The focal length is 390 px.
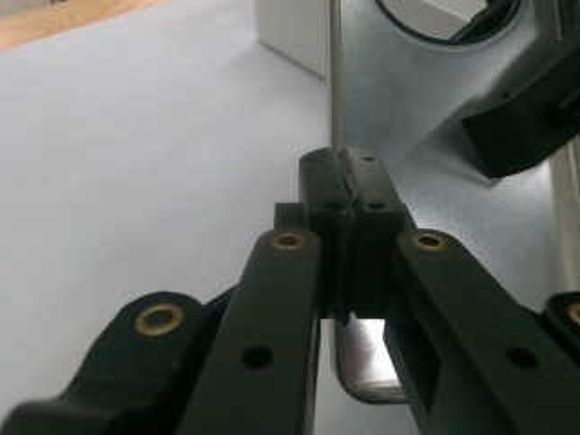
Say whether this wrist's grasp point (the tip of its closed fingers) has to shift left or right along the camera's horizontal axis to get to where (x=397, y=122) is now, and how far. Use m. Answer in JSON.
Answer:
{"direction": "right", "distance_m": 0.031}

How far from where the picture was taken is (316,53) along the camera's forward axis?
1.095 ft

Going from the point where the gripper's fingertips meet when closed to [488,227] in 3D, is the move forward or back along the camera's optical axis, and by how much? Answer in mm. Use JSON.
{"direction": "forward", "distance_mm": 31}

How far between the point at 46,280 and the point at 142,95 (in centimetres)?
16.7

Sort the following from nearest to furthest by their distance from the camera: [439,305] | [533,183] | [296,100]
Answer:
[439,305], [533,183], [296,100]

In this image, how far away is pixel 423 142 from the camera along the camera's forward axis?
0.14 m

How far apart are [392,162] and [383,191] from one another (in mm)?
56

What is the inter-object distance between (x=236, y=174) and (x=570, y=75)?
0.668ft

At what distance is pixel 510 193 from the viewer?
0.14 meters

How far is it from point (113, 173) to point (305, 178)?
20.0 cm

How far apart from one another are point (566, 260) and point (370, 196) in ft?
0.31

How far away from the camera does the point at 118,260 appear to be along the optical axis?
222 millimetres

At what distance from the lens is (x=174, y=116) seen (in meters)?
0.30

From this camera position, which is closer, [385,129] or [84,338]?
[385,129]

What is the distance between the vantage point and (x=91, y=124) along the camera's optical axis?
0.953ft

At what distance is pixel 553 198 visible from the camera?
0.14 metres

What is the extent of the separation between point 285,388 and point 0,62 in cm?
39.1

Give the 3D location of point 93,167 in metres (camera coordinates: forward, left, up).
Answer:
(0.264, 0.128, 0.033)

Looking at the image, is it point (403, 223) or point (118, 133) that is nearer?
point (403, 223)

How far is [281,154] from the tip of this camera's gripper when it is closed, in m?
0.18

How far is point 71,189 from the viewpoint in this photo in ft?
0.82

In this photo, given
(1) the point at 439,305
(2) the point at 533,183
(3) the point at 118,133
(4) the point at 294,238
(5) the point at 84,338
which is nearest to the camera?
(1) the point at 439,305

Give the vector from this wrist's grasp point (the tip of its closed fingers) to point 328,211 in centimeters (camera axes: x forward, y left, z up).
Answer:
(-2.1, 0.2, -0.3)

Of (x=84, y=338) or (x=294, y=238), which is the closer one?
(x=294, y=238)

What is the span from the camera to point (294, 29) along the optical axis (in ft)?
1.10

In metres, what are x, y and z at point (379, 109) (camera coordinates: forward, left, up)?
(0.150, -0.035, 0.041)

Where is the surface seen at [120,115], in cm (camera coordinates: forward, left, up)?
(29.9, 12.6, 7.6)
